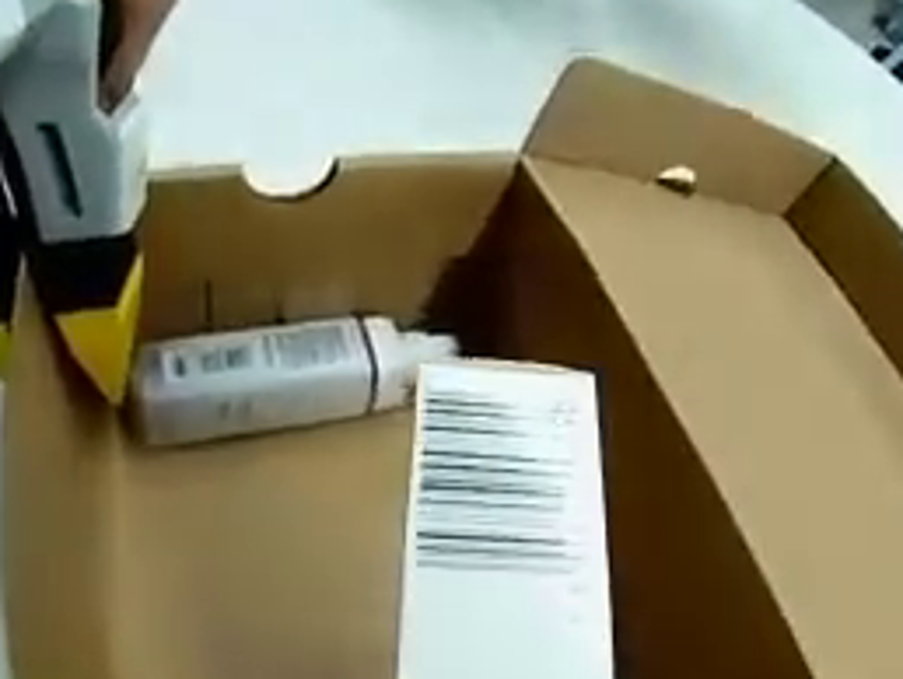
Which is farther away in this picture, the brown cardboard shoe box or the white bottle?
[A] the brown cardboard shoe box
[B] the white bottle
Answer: B
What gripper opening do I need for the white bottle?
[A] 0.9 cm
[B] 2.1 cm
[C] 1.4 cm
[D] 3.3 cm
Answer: D
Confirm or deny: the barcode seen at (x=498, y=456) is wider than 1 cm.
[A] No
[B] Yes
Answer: B
